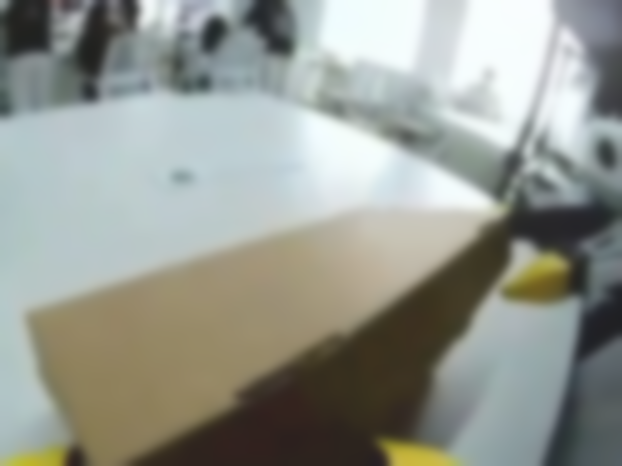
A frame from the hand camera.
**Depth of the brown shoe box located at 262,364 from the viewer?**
~4.3 in

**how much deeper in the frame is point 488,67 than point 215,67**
~37.5 in

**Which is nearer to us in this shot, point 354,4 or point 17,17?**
point 17,17

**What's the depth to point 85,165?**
~21.2 in

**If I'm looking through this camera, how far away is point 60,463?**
~2.8 in

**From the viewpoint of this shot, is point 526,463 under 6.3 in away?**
no

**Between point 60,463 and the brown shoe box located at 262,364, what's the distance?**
~2.7 in

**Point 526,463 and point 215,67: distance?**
~134.2 in

